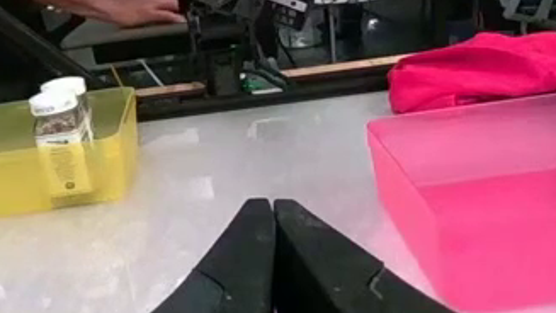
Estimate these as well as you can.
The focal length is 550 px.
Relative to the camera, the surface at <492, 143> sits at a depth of 50 centimetres.
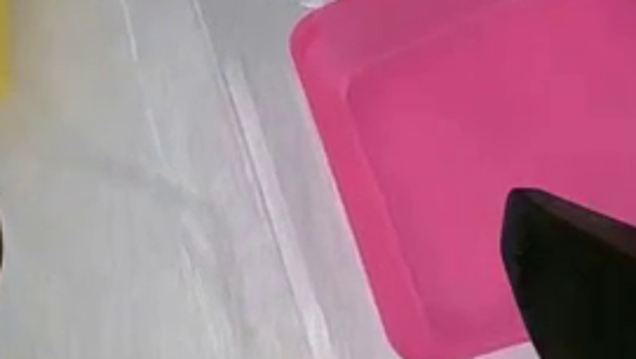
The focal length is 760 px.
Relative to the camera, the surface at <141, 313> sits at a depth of 46 centimetres.
